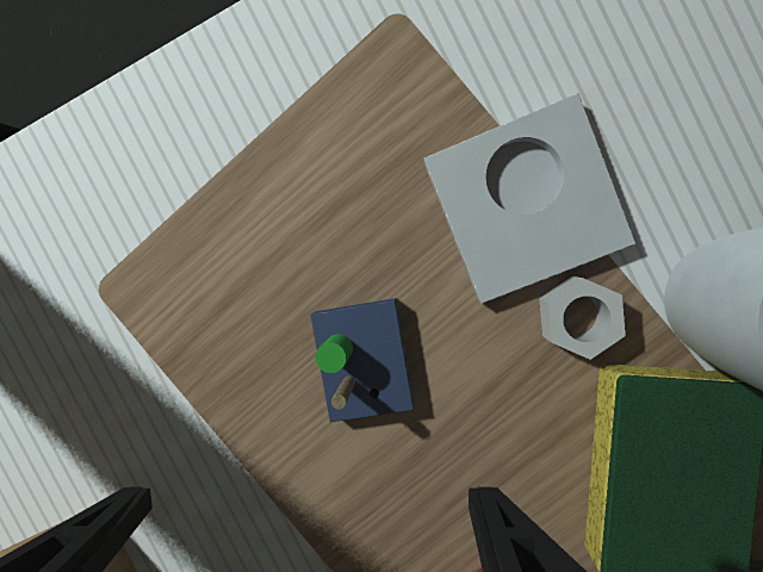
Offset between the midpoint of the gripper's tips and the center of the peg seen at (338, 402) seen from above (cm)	1.9
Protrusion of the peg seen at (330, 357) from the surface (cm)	2.6
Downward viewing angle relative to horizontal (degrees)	84
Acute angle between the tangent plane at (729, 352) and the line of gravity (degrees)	2
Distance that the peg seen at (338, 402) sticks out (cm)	3.6
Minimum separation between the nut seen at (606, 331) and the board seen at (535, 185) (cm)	0.6
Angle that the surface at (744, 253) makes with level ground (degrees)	88
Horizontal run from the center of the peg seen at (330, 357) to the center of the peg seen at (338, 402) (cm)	2.1
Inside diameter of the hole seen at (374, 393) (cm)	0.6
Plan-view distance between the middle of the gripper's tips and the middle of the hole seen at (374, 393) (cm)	2.0
